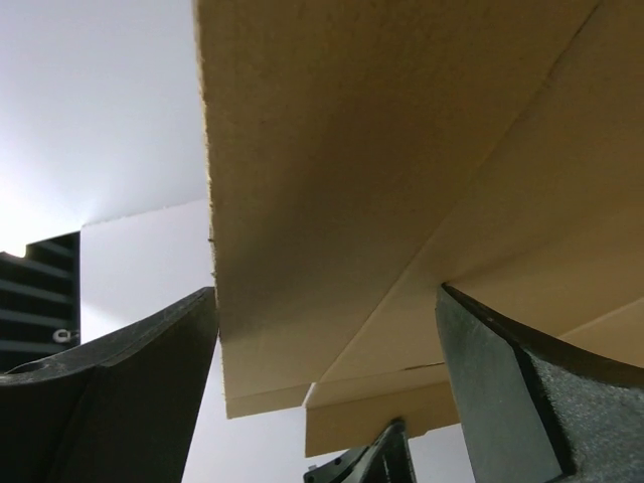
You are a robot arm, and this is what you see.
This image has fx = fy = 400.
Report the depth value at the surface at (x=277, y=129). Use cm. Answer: approximately 7.6 centimeters
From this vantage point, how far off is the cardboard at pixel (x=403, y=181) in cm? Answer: approximately 9.6 centimeters
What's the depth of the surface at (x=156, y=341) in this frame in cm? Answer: approximately 9.6 centimeters
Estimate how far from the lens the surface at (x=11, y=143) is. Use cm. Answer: approximately 66.0 centimeters
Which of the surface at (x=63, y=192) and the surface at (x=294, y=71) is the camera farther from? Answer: the surface at (x=63, y=192)
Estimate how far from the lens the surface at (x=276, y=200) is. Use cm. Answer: approximately 9.3 centimeters
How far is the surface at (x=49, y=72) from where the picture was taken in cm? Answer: approximately 54.6 centimeters
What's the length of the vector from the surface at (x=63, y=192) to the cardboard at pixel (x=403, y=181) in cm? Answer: approximately 93.7 centimeters
